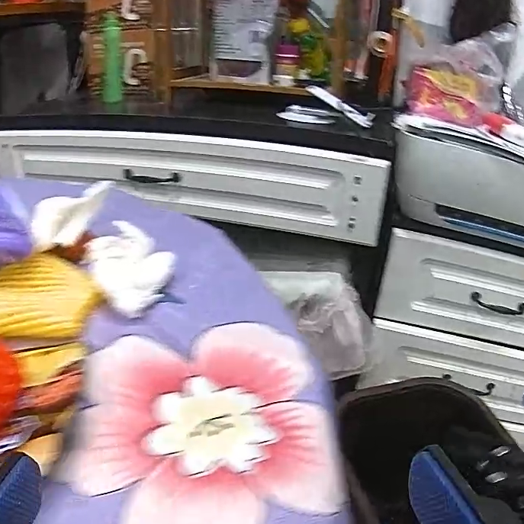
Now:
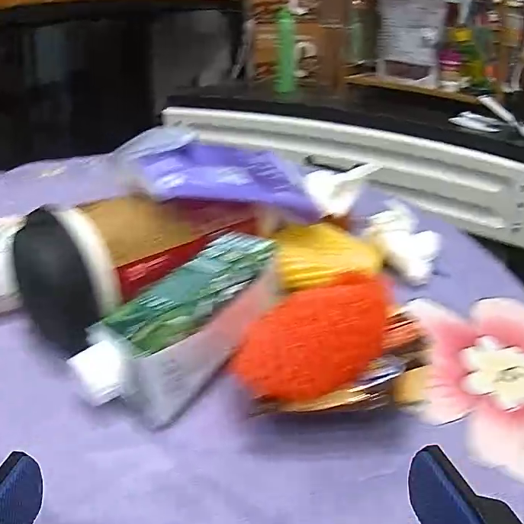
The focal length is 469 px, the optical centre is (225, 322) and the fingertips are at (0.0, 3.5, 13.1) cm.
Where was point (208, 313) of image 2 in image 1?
out of view
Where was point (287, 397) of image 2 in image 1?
out of view
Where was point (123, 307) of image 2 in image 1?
out of view
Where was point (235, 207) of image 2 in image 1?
out of view
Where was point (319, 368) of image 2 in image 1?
out of view
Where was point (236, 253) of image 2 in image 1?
out of view
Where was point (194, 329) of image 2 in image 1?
out of view
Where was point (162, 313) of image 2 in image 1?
out of view
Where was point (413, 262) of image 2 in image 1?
[122, 293]
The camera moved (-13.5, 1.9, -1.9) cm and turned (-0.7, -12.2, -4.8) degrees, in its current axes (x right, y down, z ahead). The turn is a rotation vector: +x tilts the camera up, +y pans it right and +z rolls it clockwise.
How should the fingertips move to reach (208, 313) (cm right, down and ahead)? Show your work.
Same point in image 1: out of view, so can't triangulate
Estimated depth ≈ 23.1 cm
Right of the camera = (x − centre x) × depth / focal length = (208 − 225) × 23.1 / 469 = -0.8 cm
Down from the camera = (y − centre y) × depth / focal length = (313 − 322) × 23.1 / 469 = -0.4 cm
Offset = (right, down, depth) − fingertips = (-0.8, -0.4, 23.1) − (0.0, 3.5, 13.1) = (-0.8, -3.9, 10.0) cm
Would the fingertips close on that exact spot? no
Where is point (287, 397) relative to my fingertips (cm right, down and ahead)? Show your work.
Same point in image 1: out of view, so can't triangulate
Estimated depth ≈ 20.5 cm
Right of the camera = (x − centre x) × depth / focal length = (287 − 225) × 20.5 / 469 = 2.7 cm
Down from the camera = (y − centre y) × depth / focal length = (397 − 322) × 20.5 / 469 = 3.3 cm
Offset = (right, down, depth) − fingertips = (2.7, 3.3, 20.5) − (0.0, 3.5, 13.1) = (2.7, -0.2, 7.4) cm
Would the fingertips close on that exact spot? no
